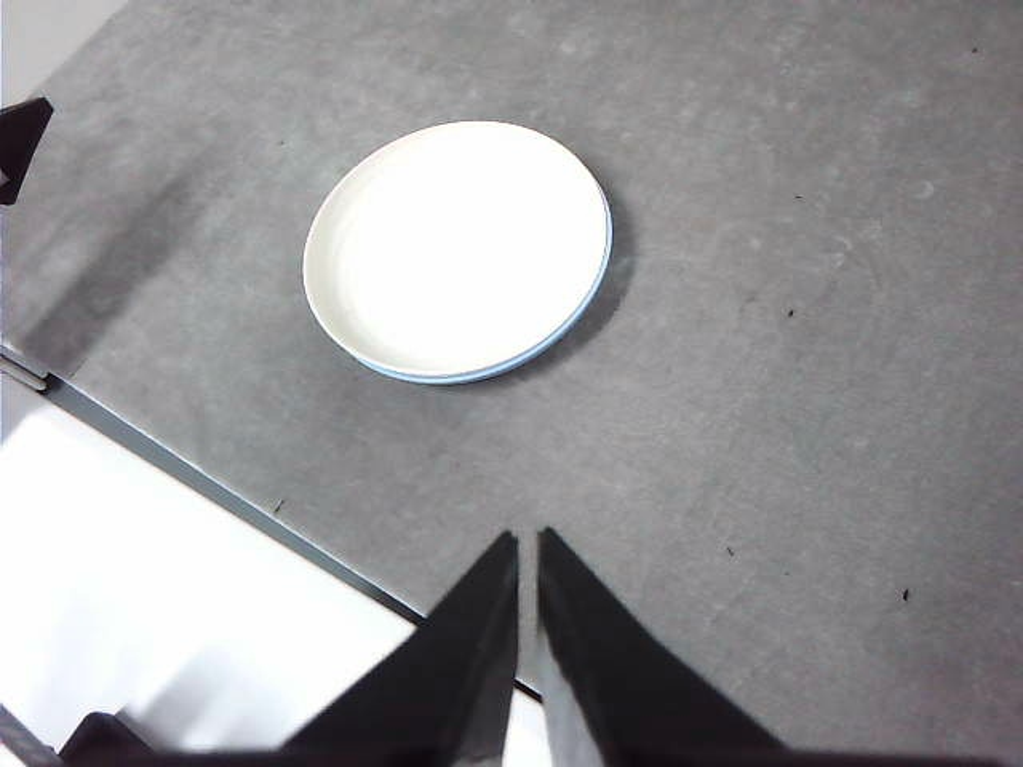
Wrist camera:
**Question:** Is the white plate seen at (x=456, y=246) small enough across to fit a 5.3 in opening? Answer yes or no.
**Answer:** no

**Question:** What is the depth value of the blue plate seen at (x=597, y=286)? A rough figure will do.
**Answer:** 17 in

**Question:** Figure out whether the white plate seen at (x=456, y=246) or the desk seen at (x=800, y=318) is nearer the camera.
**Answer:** the desk

